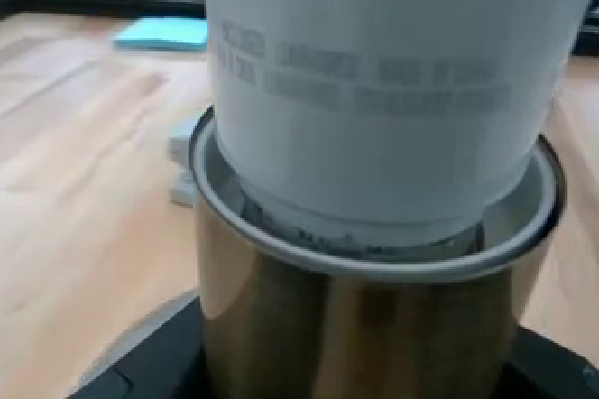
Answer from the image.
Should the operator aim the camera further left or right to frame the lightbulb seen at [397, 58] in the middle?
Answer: right
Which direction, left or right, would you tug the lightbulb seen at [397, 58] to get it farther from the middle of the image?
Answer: right
